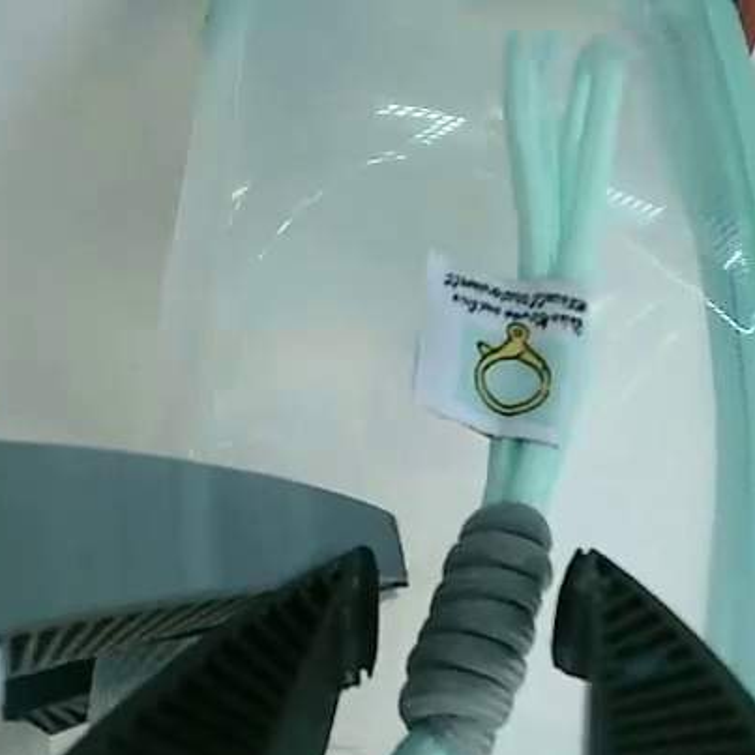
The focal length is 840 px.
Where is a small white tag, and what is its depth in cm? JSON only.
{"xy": [503, 347], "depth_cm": 14.8}
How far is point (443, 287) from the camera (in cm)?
15.0
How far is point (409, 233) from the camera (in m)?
0.227
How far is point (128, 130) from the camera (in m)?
0.215
